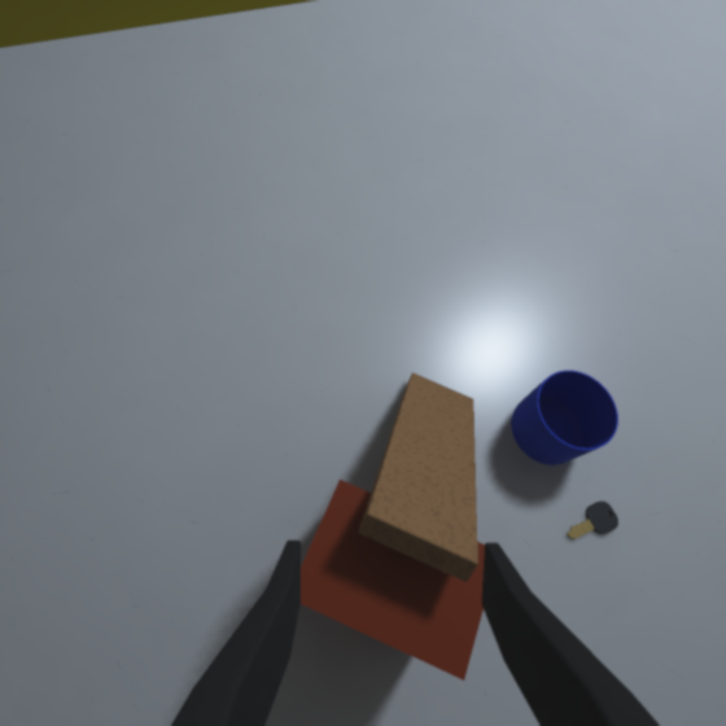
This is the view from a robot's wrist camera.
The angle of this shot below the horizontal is 64°.
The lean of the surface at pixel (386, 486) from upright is 47°.
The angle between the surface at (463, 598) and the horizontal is 0°.
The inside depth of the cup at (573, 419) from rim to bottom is 4 cm.
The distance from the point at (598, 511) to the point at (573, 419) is 7 cm.
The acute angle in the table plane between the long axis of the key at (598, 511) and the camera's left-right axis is 24°.
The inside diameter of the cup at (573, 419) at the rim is 6 cm.
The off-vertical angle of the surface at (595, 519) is 88°.
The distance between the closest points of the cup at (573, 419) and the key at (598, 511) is 3 cm.
